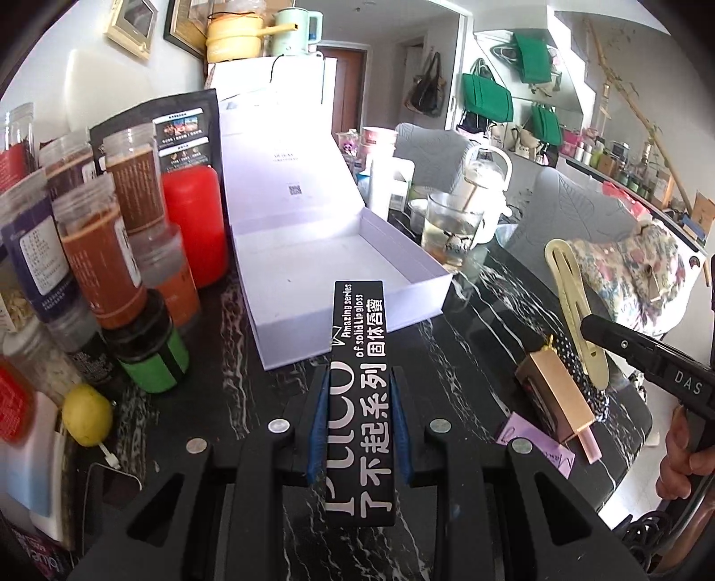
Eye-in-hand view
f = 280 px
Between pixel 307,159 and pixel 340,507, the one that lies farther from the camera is pixel 307,159.
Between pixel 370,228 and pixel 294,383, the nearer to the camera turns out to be pixel 294,383.
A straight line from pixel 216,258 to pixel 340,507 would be 334 mm long.
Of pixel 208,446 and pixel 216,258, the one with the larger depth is pixel 216,258.
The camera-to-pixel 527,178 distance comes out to 1783 mm.
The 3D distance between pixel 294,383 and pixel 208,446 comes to 182 mm.
